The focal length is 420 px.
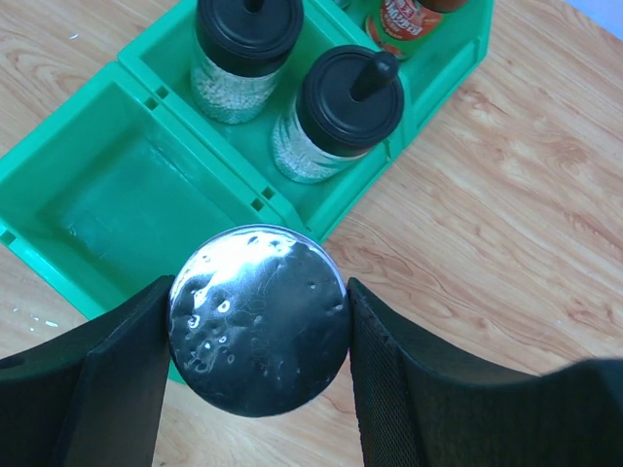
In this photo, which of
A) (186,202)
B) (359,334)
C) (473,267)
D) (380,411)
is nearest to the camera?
(380,411)

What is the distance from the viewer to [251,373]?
12.2 cm

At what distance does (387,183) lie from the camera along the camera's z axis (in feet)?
1.22

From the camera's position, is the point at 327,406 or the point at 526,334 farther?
the point at 526,334

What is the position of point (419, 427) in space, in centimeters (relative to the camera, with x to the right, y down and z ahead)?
(1.6, 2.9, 6.3)

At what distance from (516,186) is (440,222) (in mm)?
89

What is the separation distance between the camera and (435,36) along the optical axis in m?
0.37

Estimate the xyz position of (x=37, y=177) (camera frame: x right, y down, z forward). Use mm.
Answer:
(-172, -35, 248)

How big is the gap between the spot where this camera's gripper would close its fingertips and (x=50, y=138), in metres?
0.17

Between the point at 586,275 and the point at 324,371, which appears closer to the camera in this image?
the point at 324,371

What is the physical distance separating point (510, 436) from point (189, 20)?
286 millimetres

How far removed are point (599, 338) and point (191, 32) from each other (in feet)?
1.48

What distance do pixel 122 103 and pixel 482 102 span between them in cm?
32.0

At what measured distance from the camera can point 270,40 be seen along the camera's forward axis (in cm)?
23.4

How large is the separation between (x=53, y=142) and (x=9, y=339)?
0.498 ft

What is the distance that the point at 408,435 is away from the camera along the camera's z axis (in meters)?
0.07

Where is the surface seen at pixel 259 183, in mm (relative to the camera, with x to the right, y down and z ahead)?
(-33, -31, 259)

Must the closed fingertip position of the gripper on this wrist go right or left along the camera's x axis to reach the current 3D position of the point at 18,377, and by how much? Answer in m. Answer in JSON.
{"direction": "left", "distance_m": 0.023}

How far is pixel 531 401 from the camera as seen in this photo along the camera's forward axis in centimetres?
4.0

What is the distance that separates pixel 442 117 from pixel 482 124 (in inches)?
1.65

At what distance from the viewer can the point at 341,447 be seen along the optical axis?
34.4cm

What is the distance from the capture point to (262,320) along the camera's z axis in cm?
12.3

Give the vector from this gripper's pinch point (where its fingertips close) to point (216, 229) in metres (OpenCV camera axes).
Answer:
(-0.057, -0.022, 0.178)

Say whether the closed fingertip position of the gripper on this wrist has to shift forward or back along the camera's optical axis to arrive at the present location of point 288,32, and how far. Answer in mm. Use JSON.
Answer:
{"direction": "forward", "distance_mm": 90}

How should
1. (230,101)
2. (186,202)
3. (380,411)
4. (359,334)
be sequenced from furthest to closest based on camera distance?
(186,202)
(230,101)
(359,334)
(380,411)

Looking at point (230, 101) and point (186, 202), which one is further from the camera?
point (186, 202)

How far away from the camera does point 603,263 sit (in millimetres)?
431
